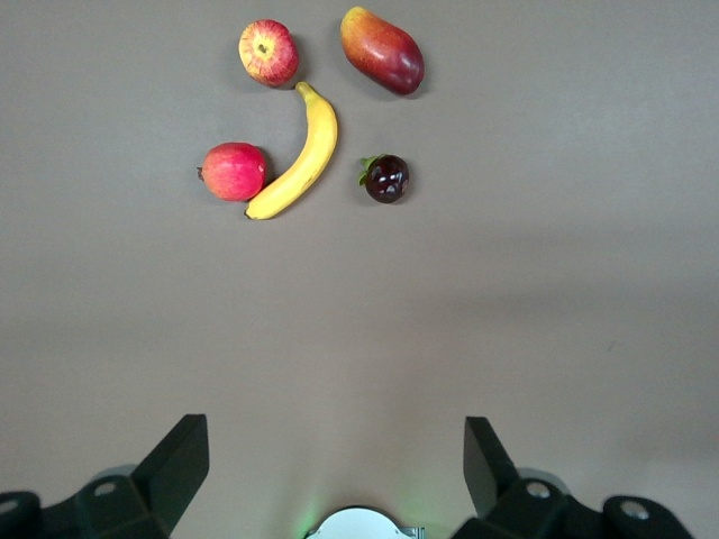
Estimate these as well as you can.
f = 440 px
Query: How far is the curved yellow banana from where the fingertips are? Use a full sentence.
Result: The curved yellow banana is located 44.8 centimetres from the end effector's fingertips.
